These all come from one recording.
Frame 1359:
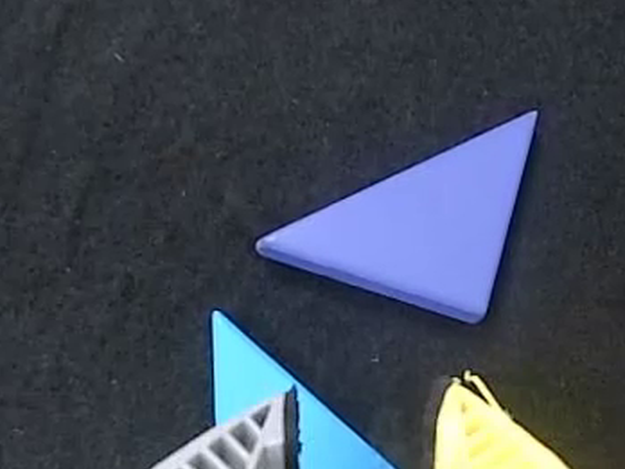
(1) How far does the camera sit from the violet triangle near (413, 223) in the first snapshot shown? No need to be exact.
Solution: About 16cm.
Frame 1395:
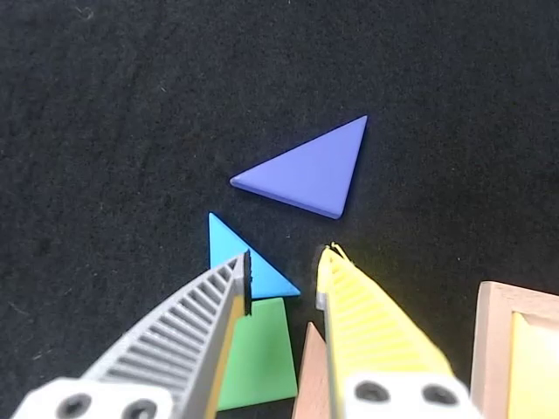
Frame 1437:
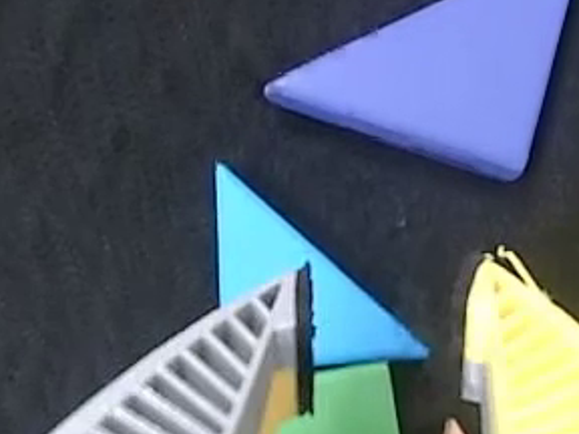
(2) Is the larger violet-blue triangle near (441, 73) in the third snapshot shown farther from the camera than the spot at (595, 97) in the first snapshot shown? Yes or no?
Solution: No.
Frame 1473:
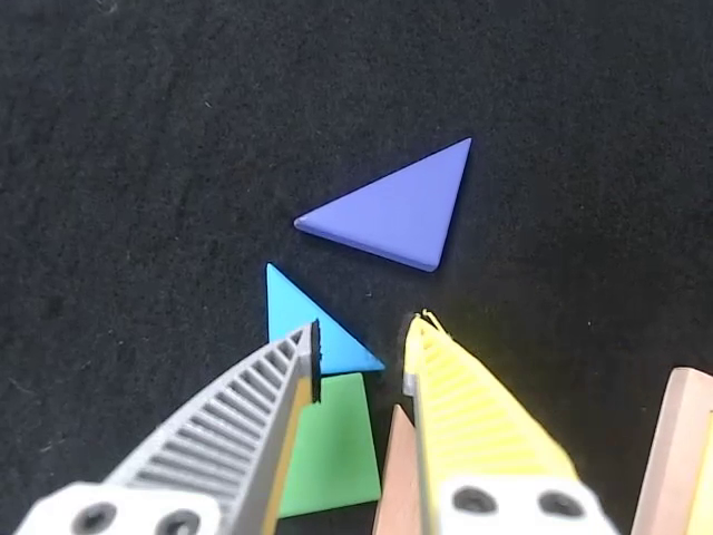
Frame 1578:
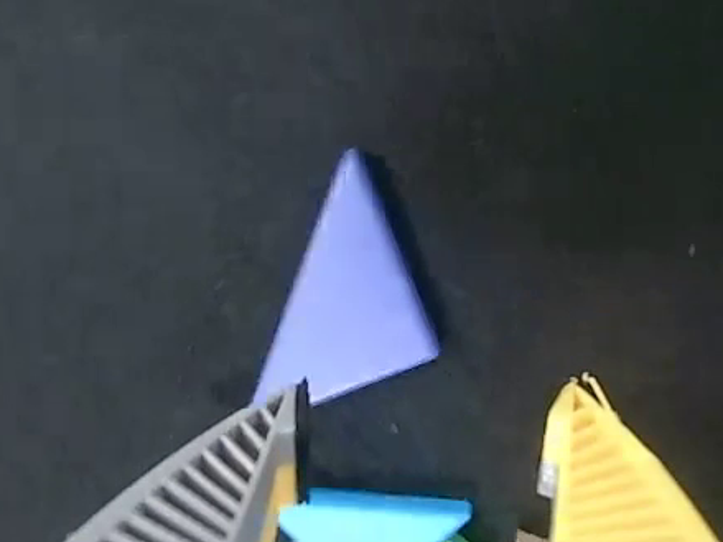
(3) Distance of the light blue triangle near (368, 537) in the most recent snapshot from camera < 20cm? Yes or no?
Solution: Yes.
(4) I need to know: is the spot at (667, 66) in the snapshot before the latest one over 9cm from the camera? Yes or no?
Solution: Yes.
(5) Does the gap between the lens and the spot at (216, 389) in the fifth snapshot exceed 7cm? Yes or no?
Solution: Yes.
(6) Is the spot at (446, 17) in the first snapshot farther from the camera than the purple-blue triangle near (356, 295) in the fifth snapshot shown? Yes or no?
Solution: Yes.
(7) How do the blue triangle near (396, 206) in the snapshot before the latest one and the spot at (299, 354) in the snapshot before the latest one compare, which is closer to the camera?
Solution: The spot at (299, 354) in the snapshot before the latest one.
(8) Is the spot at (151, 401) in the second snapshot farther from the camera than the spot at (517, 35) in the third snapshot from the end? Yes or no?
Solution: No.
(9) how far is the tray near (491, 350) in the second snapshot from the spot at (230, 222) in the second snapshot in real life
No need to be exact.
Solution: About 11cm.
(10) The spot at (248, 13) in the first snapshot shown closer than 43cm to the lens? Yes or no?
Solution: Yes.
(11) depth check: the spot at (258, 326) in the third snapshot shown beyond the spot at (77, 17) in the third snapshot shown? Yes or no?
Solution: No.
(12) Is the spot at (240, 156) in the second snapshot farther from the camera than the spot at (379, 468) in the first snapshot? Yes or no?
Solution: Yes.
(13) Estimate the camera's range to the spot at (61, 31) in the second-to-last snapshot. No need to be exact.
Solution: About 18cm.
